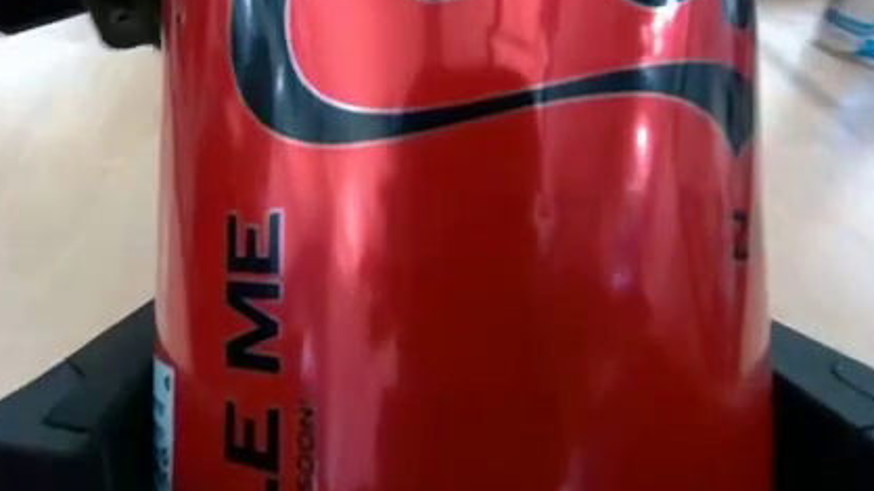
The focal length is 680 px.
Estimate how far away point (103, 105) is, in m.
0.27
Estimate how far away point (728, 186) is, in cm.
6.1
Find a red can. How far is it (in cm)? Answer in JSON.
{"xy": [463, 375], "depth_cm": 5.6}
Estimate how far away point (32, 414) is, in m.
0.06
